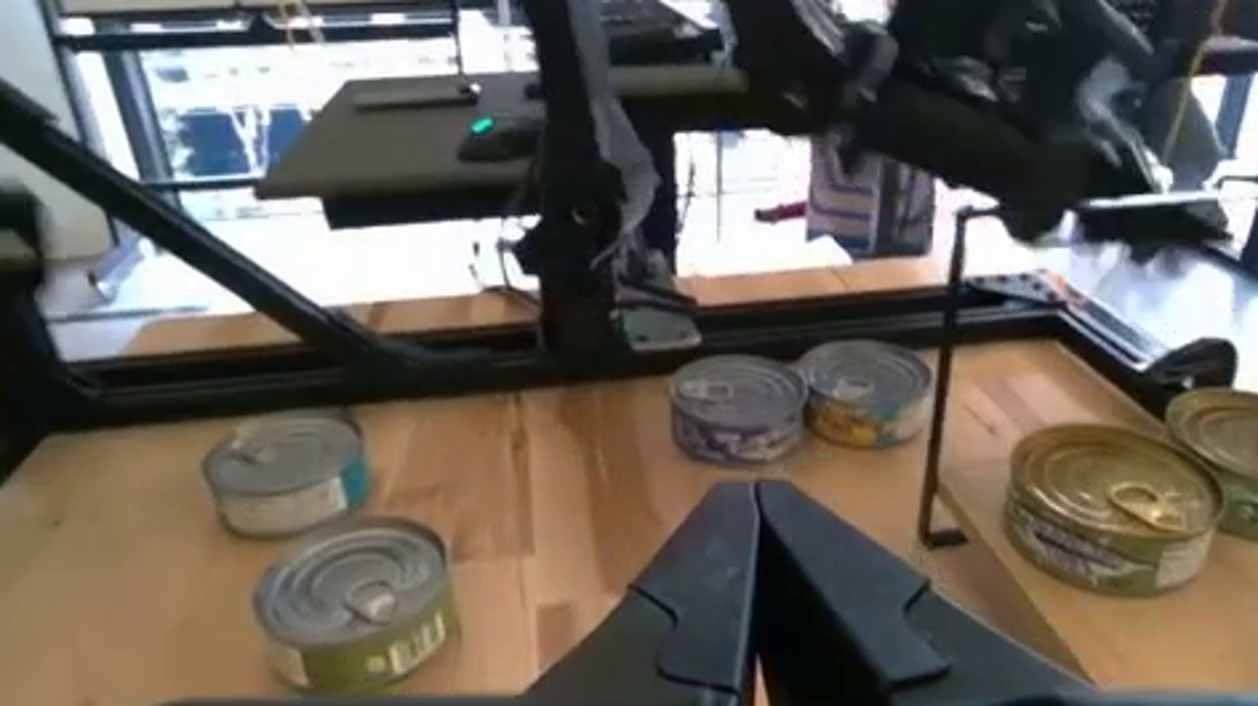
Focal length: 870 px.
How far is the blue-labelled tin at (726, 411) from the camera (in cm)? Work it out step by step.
Actual span ~ 7.7 cm
Edges: (672, 411), (800, 411)
Span in the image = 800 - 672 = 128 px
Depth = focal length * actual span / span in the image = 870 * 7.7 / 128 = 52.3 cm
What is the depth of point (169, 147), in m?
3.352
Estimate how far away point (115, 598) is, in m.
0.427
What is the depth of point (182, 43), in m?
3.164
